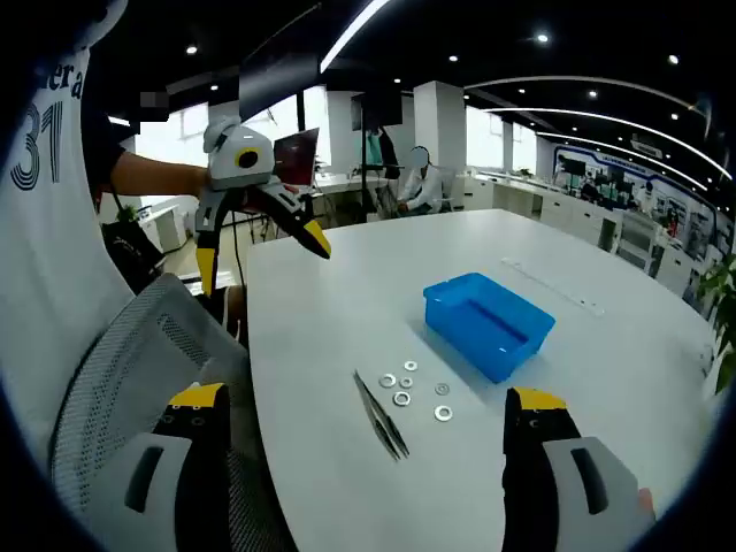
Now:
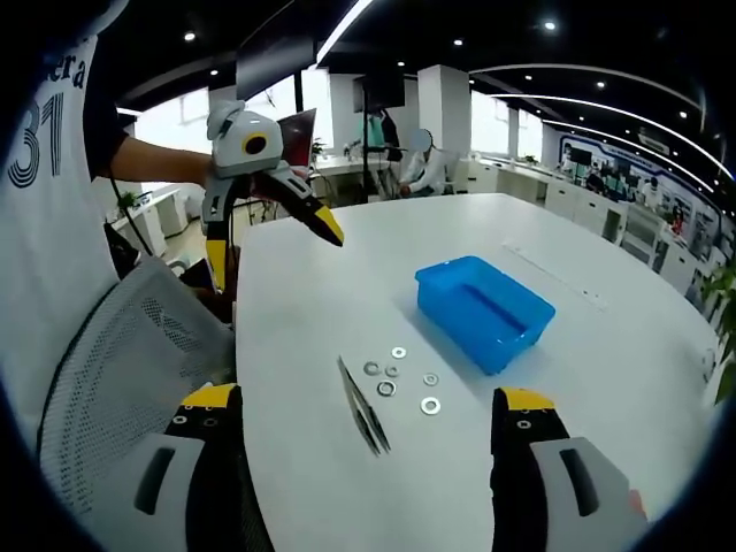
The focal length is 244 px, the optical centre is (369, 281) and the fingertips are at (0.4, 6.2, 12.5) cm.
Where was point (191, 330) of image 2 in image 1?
[205, 346]
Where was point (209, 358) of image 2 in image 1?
[223, 372]
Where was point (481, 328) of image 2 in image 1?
[485, 340]
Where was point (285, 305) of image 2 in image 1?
[297, 323]
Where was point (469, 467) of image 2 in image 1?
[481, 469]
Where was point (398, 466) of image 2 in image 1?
[415, 470]
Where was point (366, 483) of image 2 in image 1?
[386, 487]
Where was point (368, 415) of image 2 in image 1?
[386, 425]
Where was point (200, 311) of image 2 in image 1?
[213, 327]
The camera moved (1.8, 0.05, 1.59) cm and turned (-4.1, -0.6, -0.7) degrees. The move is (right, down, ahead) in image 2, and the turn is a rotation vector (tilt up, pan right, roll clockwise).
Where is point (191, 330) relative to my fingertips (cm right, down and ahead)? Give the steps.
Same point in image 1: (205, 346)
Lens distortion: too large to triangulate
Estimated depth ≈ 23.8 cm
Right of the camera ≈ -22.0 cm
Down from the camera ≈ 6.0 cm
Offset = (right, down, depth) − fingertips = (-22.0, 6.0, 23.8) − (0.4, 6.2, 12.5) = (-22.4, -0.2, 11.3) cm
Is that point where the fingertips would close? no
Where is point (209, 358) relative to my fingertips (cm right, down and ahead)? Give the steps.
Same point in image 1: (223, 372)
Lens distortion: too large to triangulate
Estimated depth ≈ 24.9 cm
Right of the camera ≈ -20.1 cm
Down from the camera ≈ 9.7 cm
Offset = (right, down, depth) − fingertips = (-20.1, 9.7, 24.9) − (0.4, 6.2, 12.5) = (-20.5, 3.5, 12.4) cm
Is that point where the fingertips would close? no
